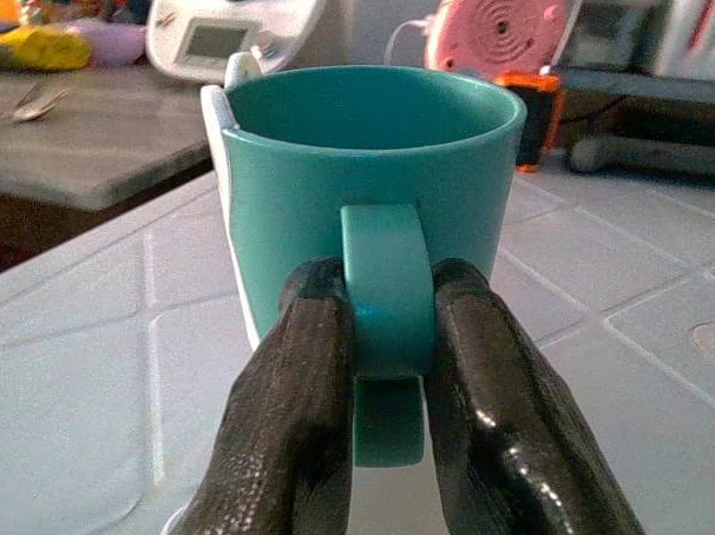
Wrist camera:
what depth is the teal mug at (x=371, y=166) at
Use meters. Approx. 0.093m
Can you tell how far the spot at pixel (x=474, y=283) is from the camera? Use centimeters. Approx. 8.4cm
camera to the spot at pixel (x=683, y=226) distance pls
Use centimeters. Approx. 36.5cm
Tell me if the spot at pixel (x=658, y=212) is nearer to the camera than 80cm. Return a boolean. True
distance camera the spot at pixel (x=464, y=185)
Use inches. Approx. 4.1in
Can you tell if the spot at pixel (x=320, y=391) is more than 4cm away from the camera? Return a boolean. True
